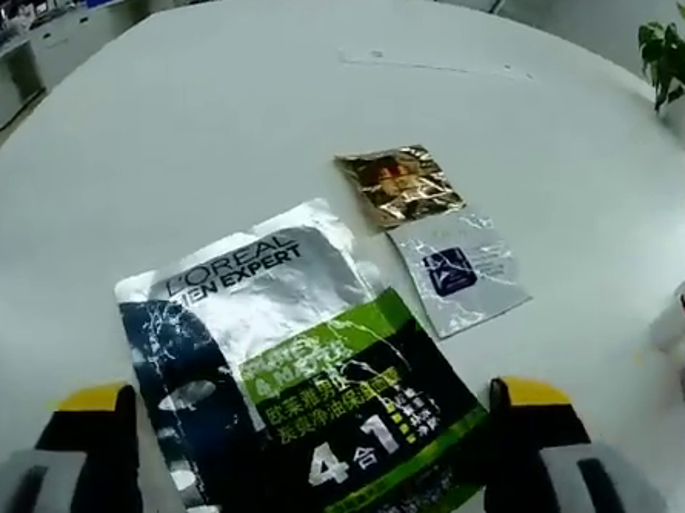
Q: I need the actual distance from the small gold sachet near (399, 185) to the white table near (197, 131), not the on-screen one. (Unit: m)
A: About 0.157 m.
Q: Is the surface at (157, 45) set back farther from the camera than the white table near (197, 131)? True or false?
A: True
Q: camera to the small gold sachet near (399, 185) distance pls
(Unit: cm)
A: Its depth is about 19.1 cm.
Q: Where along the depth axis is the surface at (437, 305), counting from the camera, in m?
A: About 0.144 m.
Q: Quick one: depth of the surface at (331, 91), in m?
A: 0.263 m, roughly.
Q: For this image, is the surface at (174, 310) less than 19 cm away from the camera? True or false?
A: True
